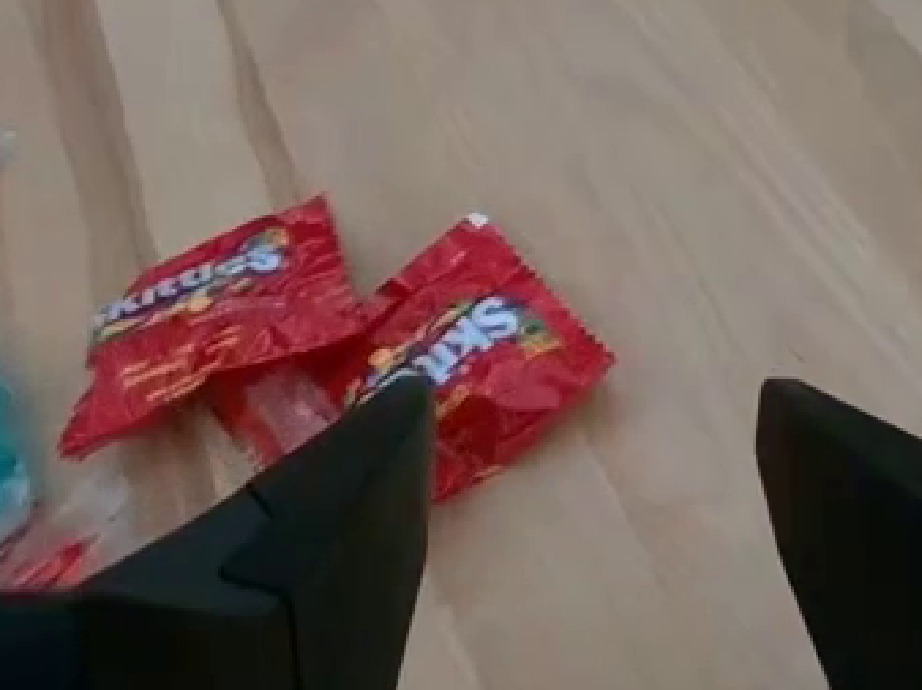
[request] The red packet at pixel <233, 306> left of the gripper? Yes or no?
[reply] Yes.
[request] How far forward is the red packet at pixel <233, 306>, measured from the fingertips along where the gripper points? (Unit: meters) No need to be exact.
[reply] Approx. 0.12 meters.
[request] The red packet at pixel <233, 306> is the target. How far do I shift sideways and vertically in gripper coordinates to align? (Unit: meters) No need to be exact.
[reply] 0.09 meters to the left and 0.04 meters down.
